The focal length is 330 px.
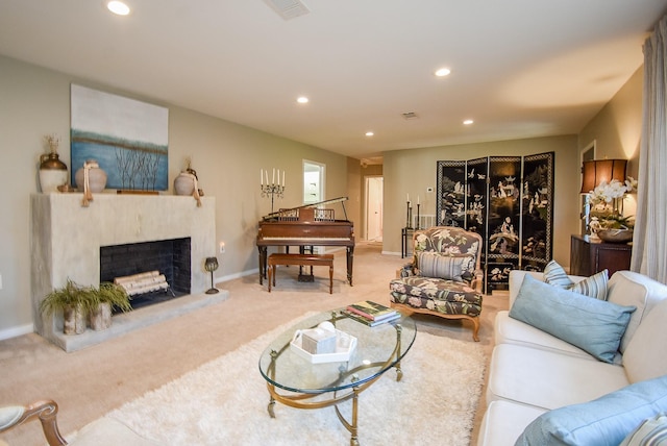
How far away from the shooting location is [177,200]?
3787 millimetres

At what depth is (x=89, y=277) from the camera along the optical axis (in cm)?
305

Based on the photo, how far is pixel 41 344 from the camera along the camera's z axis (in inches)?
109

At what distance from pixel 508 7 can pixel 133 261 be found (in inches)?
164

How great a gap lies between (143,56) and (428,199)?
5.88 meters

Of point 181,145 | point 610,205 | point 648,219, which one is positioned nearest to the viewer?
point 648,219

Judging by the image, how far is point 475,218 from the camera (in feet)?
20.0

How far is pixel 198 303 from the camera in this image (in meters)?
3.67

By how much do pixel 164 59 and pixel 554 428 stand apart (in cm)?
344

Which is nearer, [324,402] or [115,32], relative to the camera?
[324,402]

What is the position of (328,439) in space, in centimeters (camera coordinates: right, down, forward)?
(-2, 110, 166)

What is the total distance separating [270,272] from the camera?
14.4ft

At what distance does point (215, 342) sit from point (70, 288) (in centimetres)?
136

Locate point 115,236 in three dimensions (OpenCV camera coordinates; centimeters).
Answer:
(-214, 13, 322)

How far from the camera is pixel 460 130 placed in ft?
18.1

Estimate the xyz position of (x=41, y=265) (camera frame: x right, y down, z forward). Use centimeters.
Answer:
(-260, 38, 292)

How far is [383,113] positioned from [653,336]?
3.67 m

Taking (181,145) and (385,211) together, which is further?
(385,211)

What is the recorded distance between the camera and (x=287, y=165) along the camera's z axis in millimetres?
6184

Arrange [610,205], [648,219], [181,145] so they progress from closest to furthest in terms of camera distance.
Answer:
1. [648,219]
2. [610,205]
3. [181,145]

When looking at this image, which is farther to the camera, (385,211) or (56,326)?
(385,211)

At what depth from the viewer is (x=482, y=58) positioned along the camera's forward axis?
2.80 m

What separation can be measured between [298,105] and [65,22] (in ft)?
7.66
